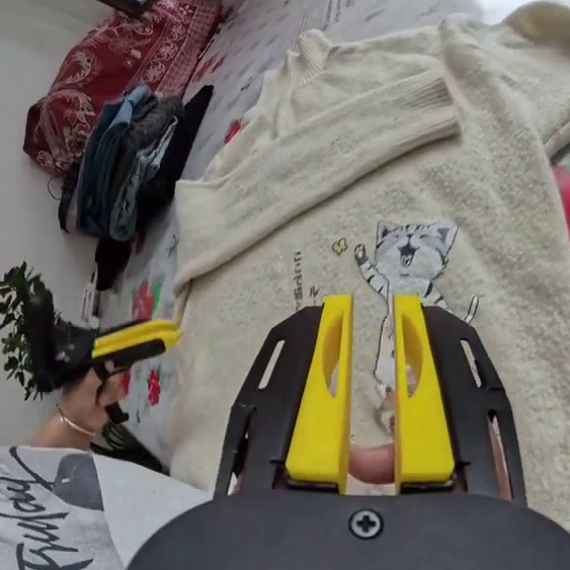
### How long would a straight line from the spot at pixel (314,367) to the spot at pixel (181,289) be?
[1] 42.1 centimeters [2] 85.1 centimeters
1

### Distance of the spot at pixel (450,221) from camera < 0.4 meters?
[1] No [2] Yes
2

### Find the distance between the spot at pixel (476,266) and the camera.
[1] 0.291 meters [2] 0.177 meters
2

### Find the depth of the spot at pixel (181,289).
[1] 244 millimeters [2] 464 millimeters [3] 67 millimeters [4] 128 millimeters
2

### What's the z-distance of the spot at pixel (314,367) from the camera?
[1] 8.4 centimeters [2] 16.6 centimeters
1

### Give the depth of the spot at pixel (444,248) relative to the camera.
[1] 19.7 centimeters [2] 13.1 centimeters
1

